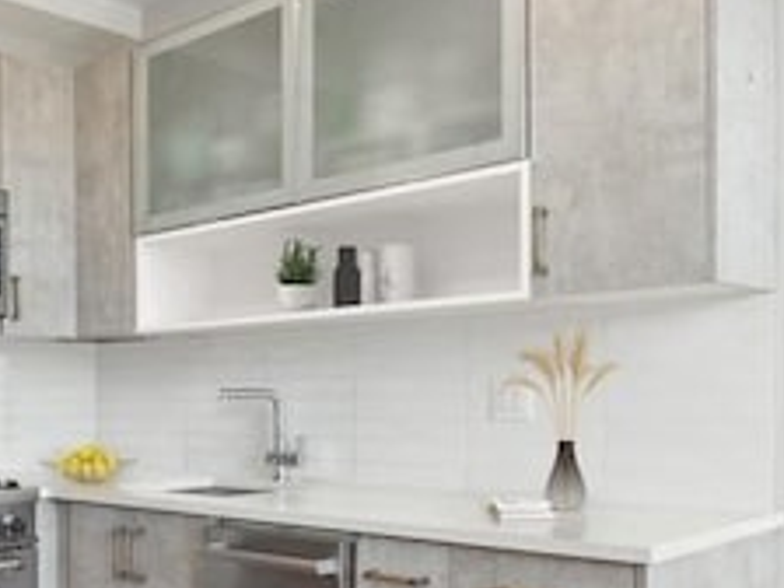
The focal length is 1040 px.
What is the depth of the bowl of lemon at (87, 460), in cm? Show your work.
Endpoints: (50, 463), (124, 463)
Actual size ~ 26.7 cm
Apparent size = 124 - 50 = 74 px
Depth = focal length * actual size / apparent size = 1040 * 26.7 / 74 = 375.2 cm
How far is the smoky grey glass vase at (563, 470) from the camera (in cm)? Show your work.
Endpoints: (564, 438), (566, 511)
Actual size ~ 17.7 cm
Apparent size = sqrt((566 - 564)**2 + (511 - 438)**2) = 73 px
Depth = focal length * actual size / apparent size = 1040 * 17.7 / 73 = 252.2 cm
